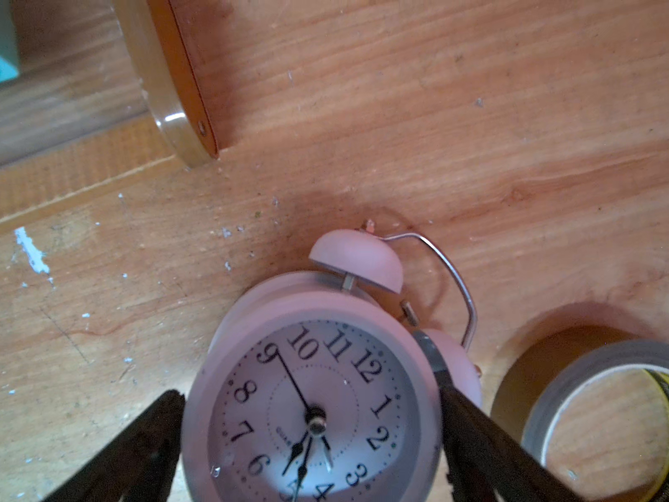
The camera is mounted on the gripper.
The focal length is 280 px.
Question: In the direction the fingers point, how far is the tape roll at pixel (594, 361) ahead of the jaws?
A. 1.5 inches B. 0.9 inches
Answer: B.

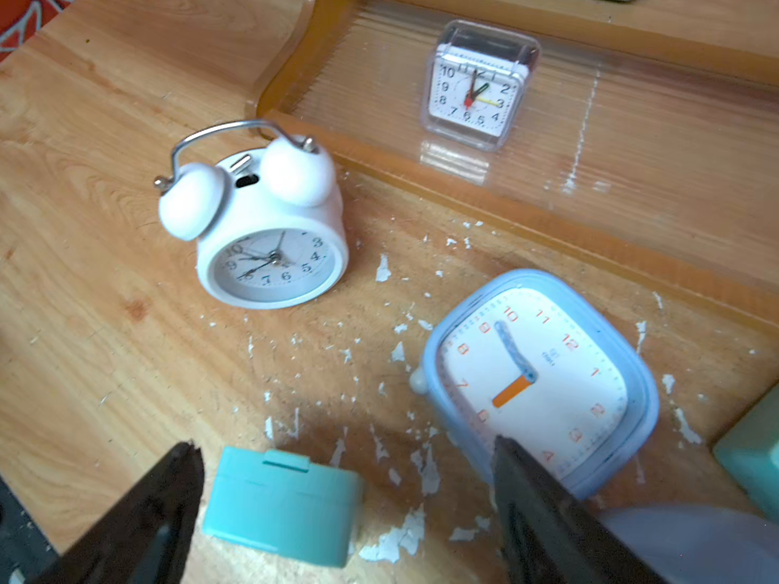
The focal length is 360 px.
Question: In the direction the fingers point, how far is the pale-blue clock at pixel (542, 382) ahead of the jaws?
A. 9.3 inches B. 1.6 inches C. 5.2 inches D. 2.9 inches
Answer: D.

